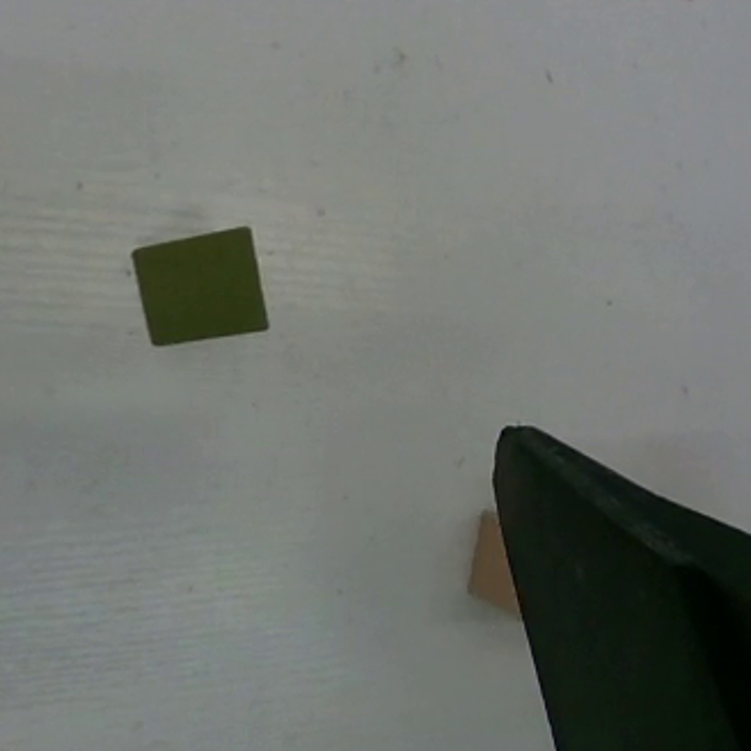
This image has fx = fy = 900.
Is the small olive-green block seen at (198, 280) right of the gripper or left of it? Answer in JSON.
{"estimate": "left"}
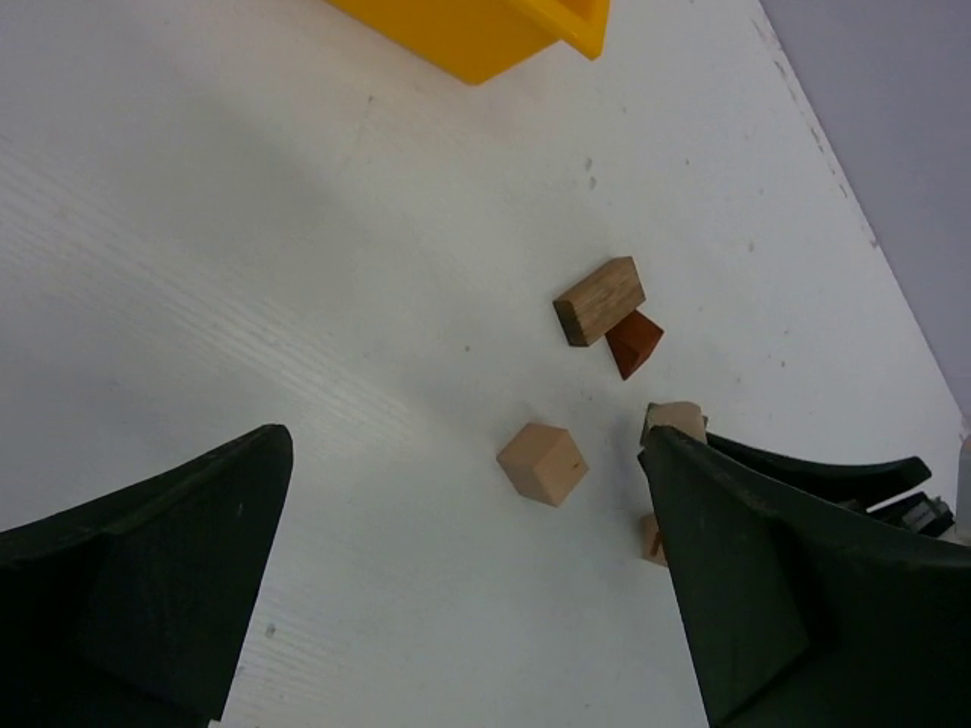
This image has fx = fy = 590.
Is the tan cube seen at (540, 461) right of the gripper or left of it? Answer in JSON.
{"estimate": "right"}
